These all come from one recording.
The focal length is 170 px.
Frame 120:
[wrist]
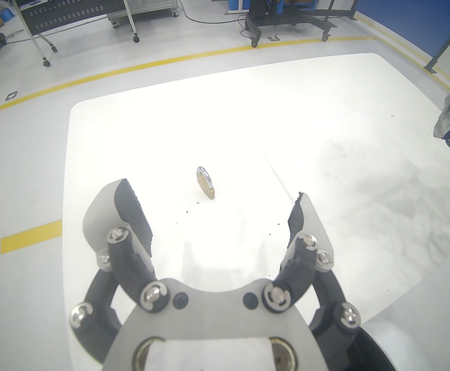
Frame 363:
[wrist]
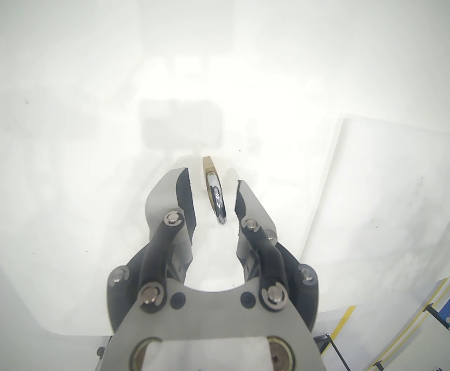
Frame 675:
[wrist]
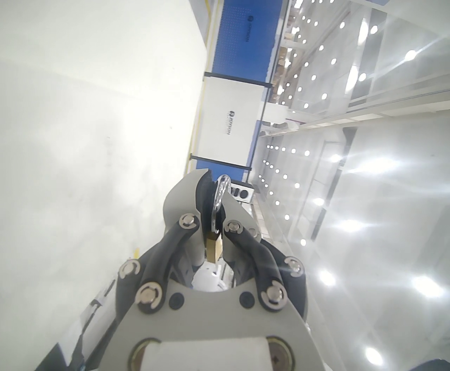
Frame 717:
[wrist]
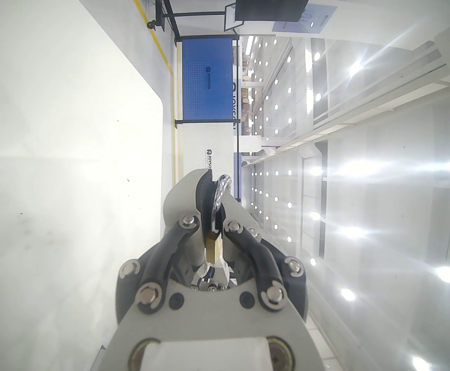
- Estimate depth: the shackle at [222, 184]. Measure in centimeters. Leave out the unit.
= 12.4
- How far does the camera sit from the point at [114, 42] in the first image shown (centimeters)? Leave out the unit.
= 201.4
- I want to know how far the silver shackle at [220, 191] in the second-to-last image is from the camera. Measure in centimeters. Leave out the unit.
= 11.8
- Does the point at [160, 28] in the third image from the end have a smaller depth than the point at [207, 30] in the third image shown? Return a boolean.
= true
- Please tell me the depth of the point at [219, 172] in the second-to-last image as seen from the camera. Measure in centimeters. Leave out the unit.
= 314.4
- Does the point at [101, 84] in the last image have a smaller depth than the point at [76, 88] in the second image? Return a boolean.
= false
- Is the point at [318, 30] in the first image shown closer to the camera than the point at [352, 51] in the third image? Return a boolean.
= true
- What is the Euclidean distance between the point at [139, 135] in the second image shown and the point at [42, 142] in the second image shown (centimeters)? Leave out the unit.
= 8.7
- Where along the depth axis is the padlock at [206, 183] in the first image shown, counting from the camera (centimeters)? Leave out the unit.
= 26.7
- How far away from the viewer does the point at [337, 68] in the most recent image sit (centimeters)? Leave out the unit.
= 348.4
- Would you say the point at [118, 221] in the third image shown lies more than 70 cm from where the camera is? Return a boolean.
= false
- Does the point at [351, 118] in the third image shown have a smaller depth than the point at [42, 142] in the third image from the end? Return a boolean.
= false
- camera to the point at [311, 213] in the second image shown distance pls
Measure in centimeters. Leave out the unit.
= 20.5
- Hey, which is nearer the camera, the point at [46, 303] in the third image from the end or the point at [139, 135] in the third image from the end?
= point at [139, 135] in the third image from the end
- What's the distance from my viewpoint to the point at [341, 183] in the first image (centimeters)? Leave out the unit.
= 30.8
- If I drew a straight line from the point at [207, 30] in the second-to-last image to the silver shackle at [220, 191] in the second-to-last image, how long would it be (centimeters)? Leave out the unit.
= 328.2
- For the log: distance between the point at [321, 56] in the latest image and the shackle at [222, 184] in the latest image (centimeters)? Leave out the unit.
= 544.4
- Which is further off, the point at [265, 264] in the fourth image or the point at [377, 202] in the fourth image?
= point at [377, 202] in the fourth image
